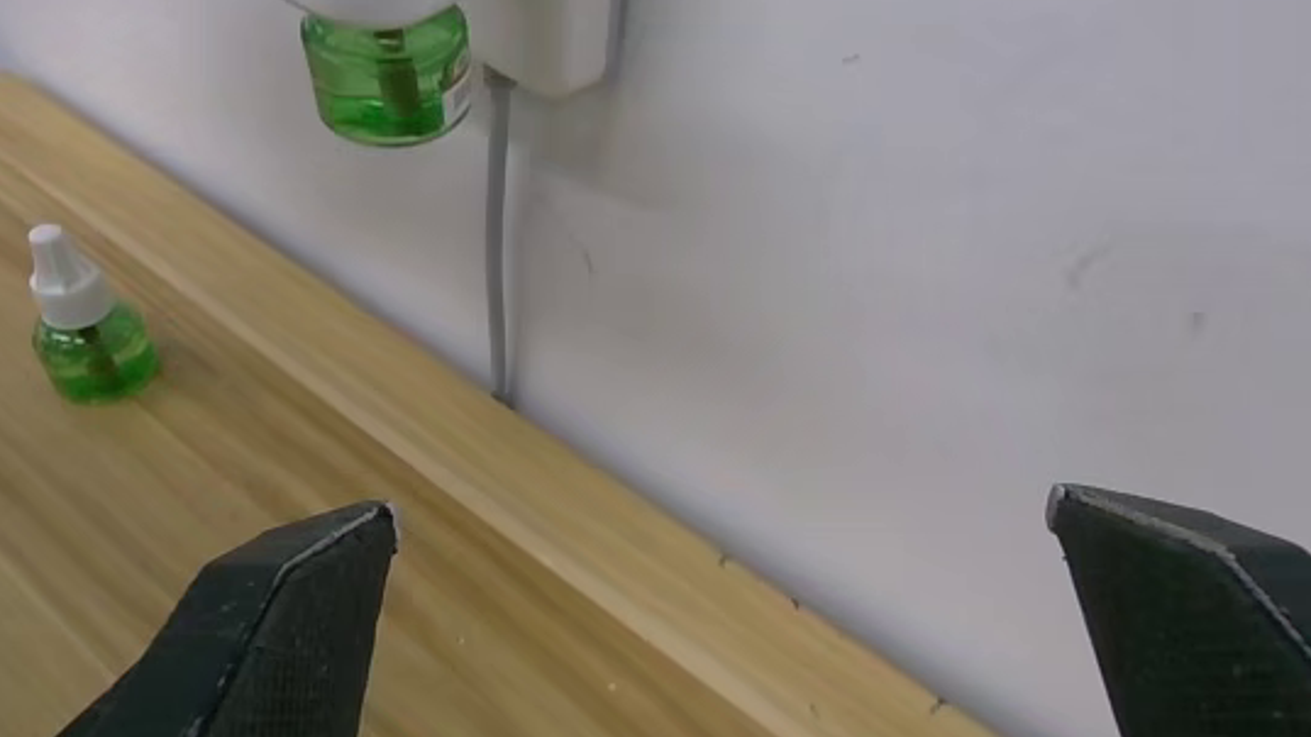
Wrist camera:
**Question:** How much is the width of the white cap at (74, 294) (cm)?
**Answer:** about 2.6 centimeters

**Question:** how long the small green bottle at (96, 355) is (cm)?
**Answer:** about 7.9 centimeters

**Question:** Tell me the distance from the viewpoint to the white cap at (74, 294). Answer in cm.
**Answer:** about 41.4 centimeters

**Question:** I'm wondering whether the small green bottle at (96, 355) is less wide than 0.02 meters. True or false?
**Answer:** false

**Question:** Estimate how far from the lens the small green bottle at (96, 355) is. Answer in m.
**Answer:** about 0.423 meters

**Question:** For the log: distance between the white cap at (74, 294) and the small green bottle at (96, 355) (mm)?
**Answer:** about 28 millimeters

